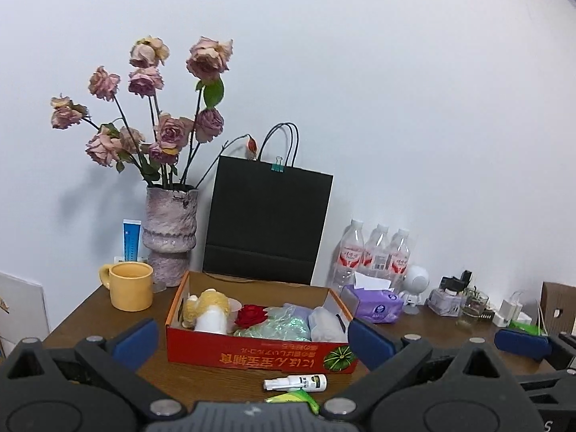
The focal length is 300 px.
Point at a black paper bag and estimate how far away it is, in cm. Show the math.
Location: (266, 214)
Endpoints: (257, 279), (276, 165)
Size in the image = sqrt((276 - 257)^2 + (279 - 165)^2) = 116 px
True size: about 25.9 cm
Distance from the camera = focal length * true size / size in the image = 300 * 25.9 / 116 = 67.0 cm
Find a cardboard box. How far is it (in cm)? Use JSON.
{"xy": [191, 347], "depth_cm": 43.9}
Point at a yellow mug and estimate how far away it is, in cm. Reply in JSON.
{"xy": [129, 280], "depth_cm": 54.8}
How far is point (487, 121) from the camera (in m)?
0.67
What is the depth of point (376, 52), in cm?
63.7
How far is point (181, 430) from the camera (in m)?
0.05
